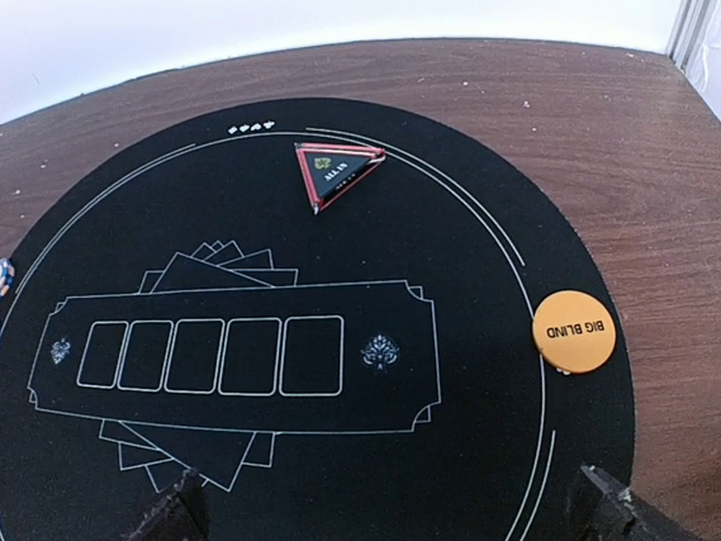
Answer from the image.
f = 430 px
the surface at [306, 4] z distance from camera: 0.406 metres.
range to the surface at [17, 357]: 0.246 metres.
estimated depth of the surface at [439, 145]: 0.305 metres.
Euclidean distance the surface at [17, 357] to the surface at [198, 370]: 0.166 metres.
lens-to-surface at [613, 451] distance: 0.175 metres.
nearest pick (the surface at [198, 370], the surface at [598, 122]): The surface at [198, 370].
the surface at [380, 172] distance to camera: 0.295 metres.
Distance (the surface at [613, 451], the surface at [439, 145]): 0.235 metres.
